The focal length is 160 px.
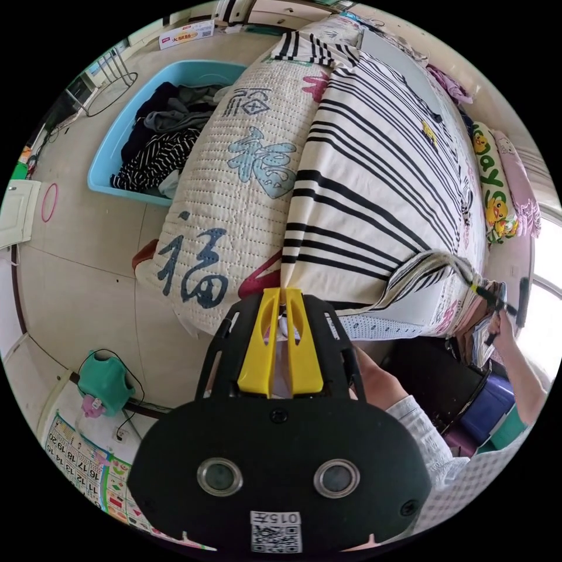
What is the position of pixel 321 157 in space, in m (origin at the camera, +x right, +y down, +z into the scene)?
(0.050, -0.172, 0.174)

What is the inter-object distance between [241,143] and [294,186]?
92 mm

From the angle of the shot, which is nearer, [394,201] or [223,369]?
[223,369]

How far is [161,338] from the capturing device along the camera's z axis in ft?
2.47

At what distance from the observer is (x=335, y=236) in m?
0.21

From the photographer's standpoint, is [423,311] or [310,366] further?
[423,311]

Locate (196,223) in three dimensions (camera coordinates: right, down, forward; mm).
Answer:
(-105, -76, 171)

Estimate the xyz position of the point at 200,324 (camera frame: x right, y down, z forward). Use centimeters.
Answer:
(-12.2, 5.4, 21.8)

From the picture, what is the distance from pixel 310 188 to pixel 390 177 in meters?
0.18

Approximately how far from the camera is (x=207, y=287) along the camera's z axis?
18.8 cm

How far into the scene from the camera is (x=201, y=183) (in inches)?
6.44

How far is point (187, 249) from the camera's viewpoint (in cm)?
17.7

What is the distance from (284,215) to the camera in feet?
0.64

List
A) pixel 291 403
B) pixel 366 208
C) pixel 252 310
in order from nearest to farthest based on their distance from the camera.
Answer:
pixel 291 403, pixel 252 310, pixel 366 208

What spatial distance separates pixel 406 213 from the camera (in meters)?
0.24

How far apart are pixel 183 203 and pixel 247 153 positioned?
0.10 meters

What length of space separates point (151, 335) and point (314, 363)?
1.04 m

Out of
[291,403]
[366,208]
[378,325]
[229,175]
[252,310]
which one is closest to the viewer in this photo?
[291,403]

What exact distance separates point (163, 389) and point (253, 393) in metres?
1.35

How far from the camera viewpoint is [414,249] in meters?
0.27

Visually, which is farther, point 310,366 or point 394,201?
point 394,201

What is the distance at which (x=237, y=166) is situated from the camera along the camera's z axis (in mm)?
163

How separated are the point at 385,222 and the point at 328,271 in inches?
5.49
